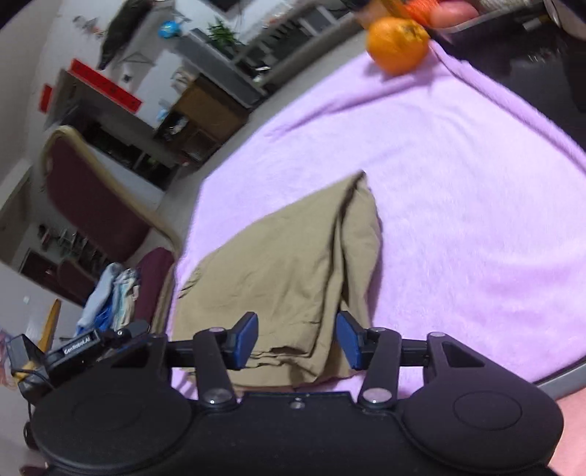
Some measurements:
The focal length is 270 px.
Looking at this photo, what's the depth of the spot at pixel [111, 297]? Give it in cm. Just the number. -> 51.3
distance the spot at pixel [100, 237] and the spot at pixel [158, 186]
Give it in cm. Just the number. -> 333.8
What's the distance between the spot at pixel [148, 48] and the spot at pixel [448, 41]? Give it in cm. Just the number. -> 263.8
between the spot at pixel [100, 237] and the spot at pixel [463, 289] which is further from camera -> spot at pixel [100, 237]
